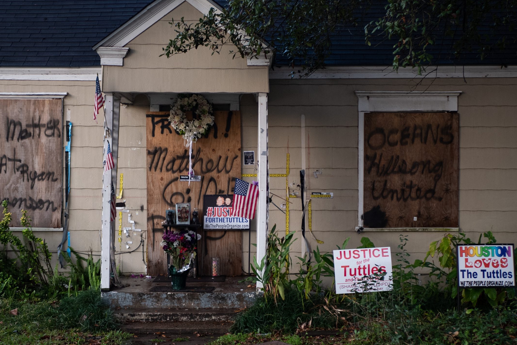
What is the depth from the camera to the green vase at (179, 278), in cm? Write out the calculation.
Edges: (174, 265), (174, 289)
Physical size across the line of sight: about 31.7 cm
Size in pixels = 289 - 265 = 24 px
Focal length: about 490 px
Distance from the camera = focal length * physical size / size in pixels = 490 * 31.7 / 24 = 647.2 cm
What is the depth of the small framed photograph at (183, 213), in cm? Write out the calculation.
Edges: (183, 202), (183, 224)
Physical size across the line of sight: about 32.0 cm
Size in pixels = 224 - 202 = 22 px
Distance from the camera = focal length * physical size / size in pixels = 490 * 32.0 / 22 = 712.7 cm
